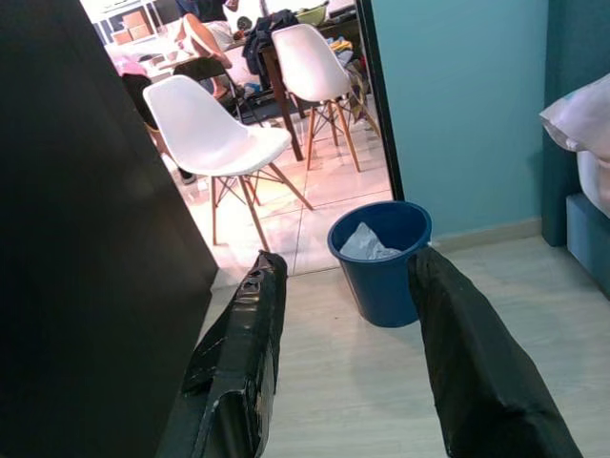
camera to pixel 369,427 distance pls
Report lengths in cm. 88.8 cm
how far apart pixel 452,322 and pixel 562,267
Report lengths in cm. 125.5 cm
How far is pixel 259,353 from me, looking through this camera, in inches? 2.6 in
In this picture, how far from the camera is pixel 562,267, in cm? 111.3 cm
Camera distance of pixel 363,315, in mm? 1145 mm
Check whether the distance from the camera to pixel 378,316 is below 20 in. no
